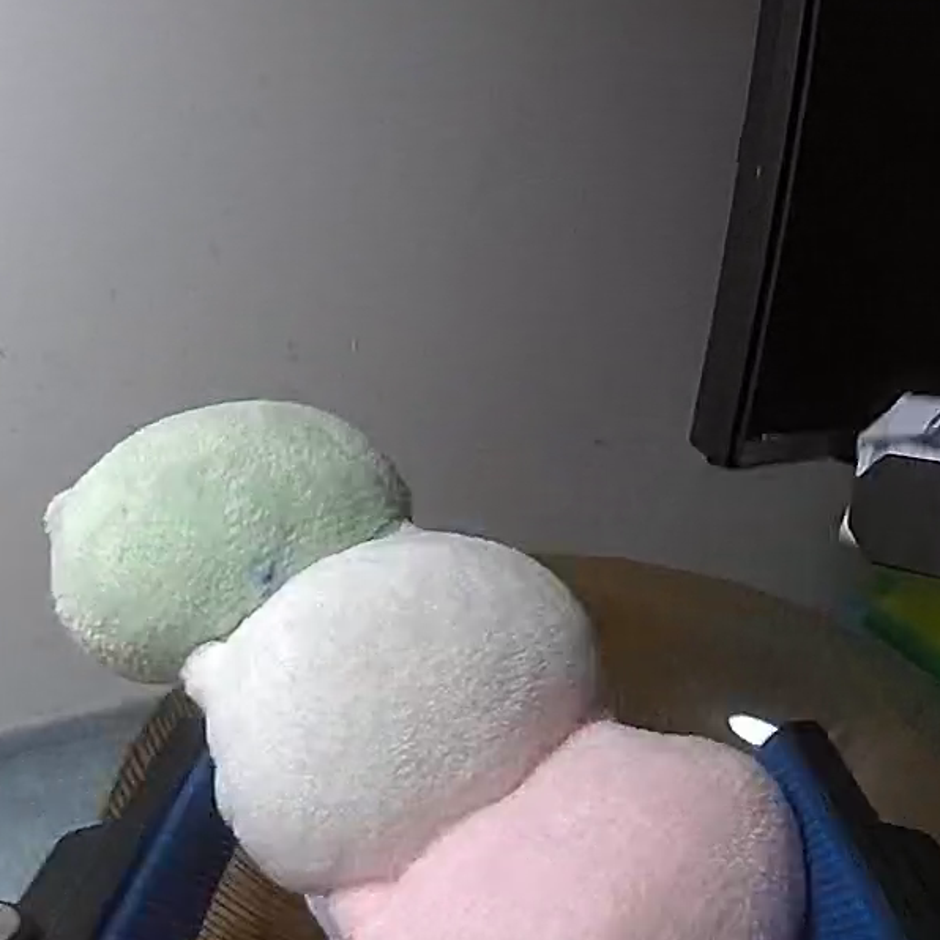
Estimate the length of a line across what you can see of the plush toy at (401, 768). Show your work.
Real size ~ 4.5 cm
Endpoints: (291, 889), (566, 590)
Size in pixels = sqrt((566 - 291)**2 + (889 - 590)**2) = 406 px
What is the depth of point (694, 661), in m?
0.33
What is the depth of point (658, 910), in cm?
8.6
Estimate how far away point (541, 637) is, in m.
0.10
